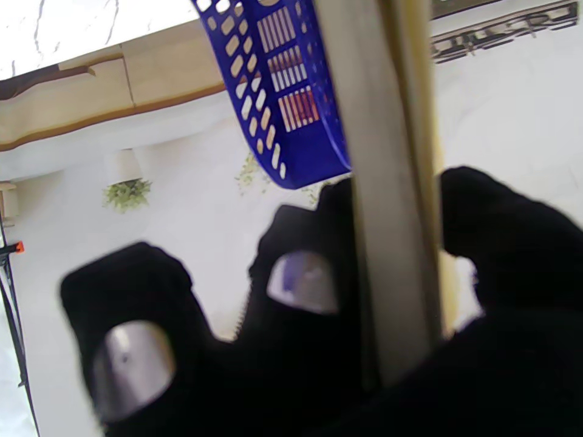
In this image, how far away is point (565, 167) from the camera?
511 mm

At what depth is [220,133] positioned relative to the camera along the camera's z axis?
2.241 feet

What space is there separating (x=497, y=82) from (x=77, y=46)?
0.655m

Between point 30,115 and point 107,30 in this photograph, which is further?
point 30,115

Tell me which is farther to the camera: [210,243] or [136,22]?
[210,243]

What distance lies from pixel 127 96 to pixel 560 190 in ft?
2.520

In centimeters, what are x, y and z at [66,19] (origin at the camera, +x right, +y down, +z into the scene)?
(-28.0, -24.8, 41.1)

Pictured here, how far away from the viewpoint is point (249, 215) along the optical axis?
0.652m

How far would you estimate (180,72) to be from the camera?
62.6cm

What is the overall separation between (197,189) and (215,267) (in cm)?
16.3

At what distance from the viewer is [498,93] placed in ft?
1.833

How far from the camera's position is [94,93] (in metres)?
0.635

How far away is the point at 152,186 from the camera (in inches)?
26.69

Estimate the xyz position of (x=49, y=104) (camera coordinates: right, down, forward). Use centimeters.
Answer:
(-47.0, -22.1, 64.2)

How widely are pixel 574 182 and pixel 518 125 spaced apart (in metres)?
0.122

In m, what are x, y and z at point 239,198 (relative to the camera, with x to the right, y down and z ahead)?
(-0.103, -0.040, 0.659)

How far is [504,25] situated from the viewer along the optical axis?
553 millimetres

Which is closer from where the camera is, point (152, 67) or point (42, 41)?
point (42, 41)

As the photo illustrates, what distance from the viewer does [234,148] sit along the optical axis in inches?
26.55

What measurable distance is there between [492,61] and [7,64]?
0.744 metres

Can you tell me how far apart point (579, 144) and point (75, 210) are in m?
0.918
